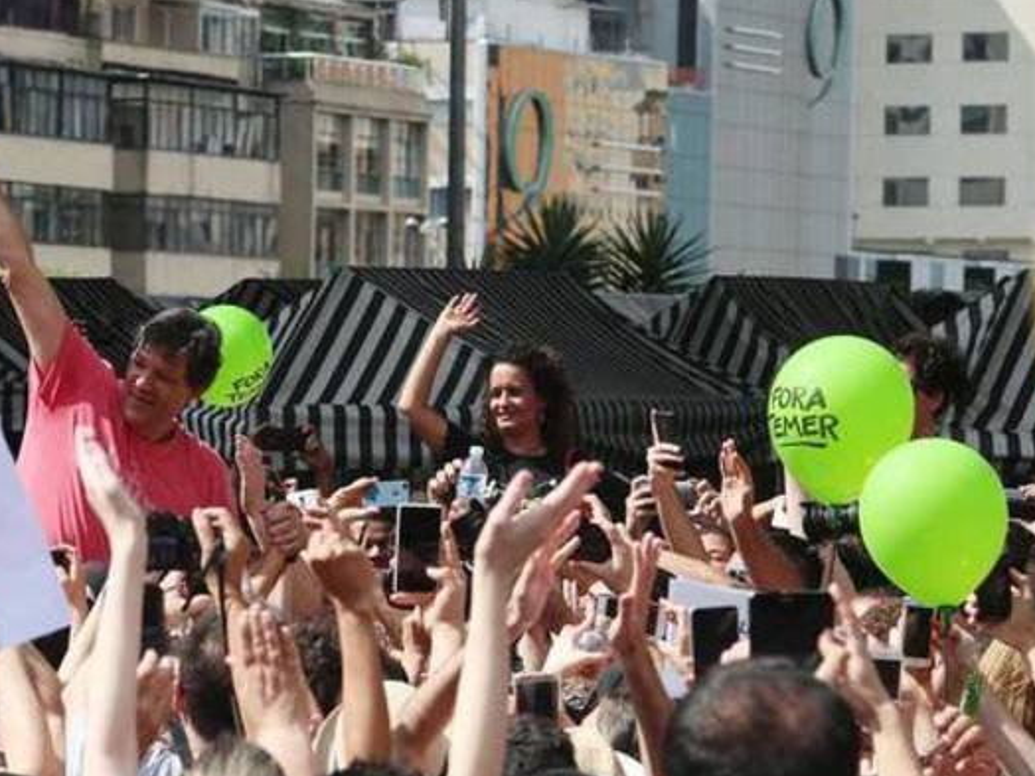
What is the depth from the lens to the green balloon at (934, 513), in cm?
843.0
